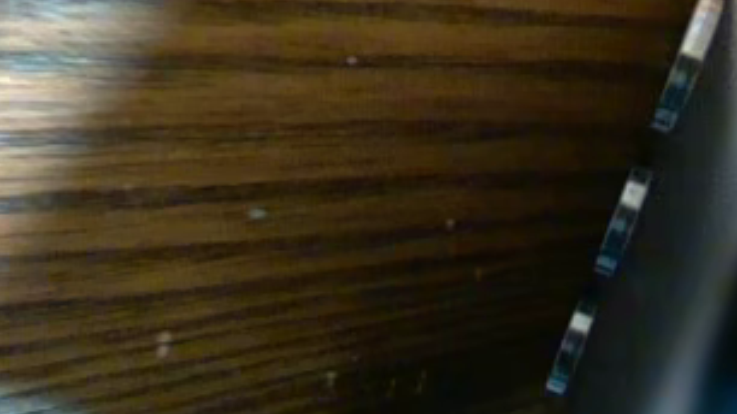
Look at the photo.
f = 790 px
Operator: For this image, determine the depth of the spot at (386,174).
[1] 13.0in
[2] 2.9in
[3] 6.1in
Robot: 2
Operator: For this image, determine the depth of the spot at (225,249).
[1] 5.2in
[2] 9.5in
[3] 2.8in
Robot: 3
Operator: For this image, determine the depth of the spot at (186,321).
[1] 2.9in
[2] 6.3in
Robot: 1
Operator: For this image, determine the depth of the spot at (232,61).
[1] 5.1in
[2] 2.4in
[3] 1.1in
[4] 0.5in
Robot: 2
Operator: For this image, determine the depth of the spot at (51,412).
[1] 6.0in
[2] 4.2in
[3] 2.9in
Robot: 3
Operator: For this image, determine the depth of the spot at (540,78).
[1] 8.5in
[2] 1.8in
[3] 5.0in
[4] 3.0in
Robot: 4
